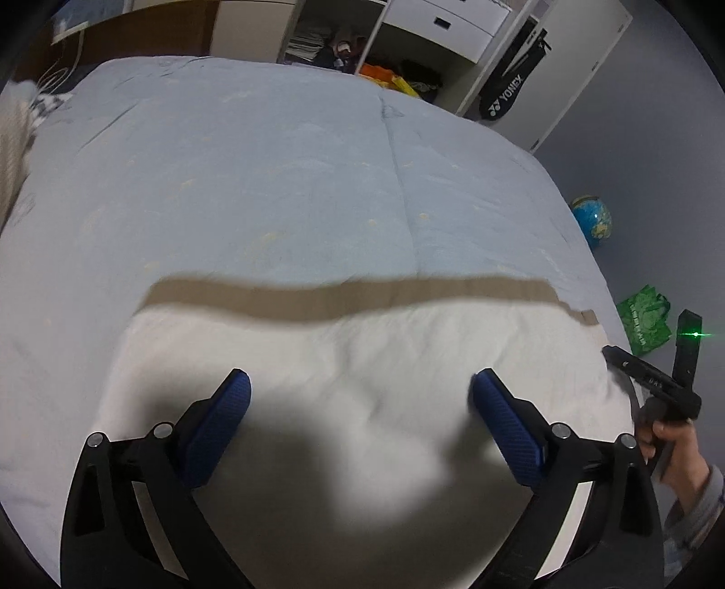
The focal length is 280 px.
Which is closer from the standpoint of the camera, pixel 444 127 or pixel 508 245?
pixel 508 245

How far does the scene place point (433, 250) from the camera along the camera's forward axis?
300 millimetres

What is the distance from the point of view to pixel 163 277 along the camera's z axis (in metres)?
0.18

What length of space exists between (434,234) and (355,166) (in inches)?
5.37

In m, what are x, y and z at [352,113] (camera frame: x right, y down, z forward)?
(-0.019, -0.341, 0.437)

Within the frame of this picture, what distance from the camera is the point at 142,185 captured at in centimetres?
21.5

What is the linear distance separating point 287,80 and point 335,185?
38.0cm

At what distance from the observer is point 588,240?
1114 millimetres

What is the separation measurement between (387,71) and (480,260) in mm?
1381

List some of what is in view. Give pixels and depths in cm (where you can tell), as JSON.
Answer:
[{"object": "cream padded coat", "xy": [362, 353]}, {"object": "pale blue bed", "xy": [272, 158], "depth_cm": 29.3}, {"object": "brown strip", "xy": [344, 296]}, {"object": "globe", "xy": [591, 222], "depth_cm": 104.4}, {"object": "green bag", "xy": [643, 319]}, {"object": "racket bag", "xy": [507, 95], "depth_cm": 120.5}]

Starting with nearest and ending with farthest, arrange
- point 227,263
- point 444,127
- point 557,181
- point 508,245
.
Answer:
point 227,263 < point 508,245 < point 444,127 < point 557,181

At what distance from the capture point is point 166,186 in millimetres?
225

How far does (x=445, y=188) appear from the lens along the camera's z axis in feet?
1.29

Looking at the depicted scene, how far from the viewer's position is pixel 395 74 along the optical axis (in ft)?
4.01

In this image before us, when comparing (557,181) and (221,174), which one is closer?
(221,174)

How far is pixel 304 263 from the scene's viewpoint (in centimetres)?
23.2

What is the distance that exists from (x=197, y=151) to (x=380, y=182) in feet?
0.79

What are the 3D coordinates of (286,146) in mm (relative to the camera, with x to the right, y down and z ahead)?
(-99, -196, 315)
